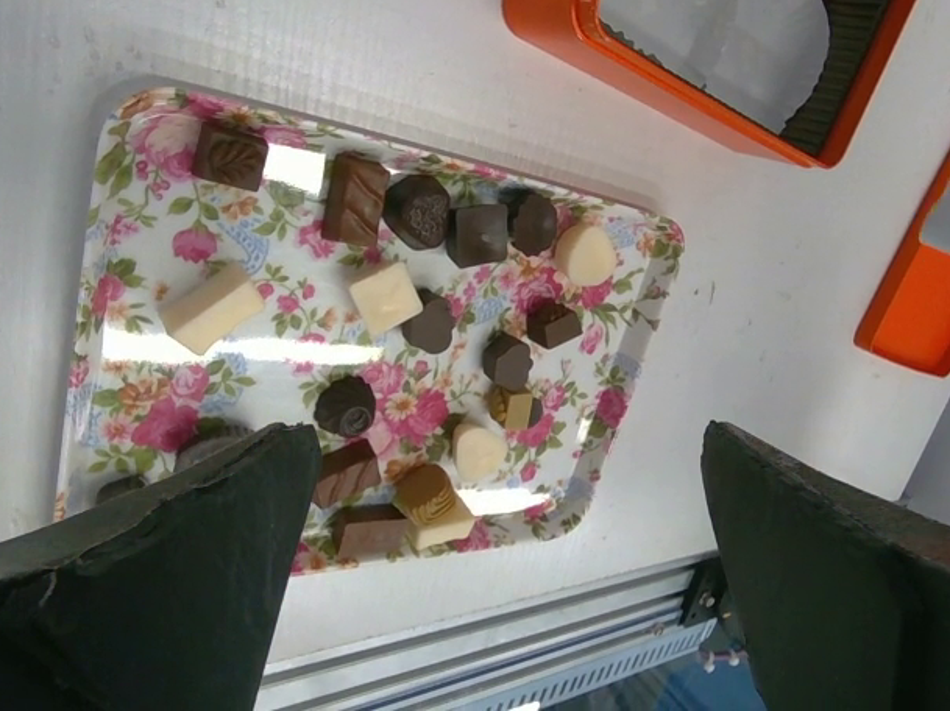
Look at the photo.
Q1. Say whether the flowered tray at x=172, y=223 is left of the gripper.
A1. Yes.

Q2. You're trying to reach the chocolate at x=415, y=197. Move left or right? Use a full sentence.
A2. Relative to my fingers, the chocolate at x=415, y=197 is on my left.

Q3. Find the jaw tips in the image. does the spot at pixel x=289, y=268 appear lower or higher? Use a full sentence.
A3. The spot at pixel x=289, y=268 is higher in the image.

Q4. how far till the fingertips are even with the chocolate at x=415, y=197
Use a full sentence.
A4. The along-axis distance from the fingertips to the chocolate at x=415, y=197 works out to 15.0 centimetres.

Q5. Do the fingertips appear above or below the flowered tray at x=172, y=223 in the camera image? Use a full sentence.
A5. The fingertips appear below the flowered tray at x=172, y=223 in the camera image.

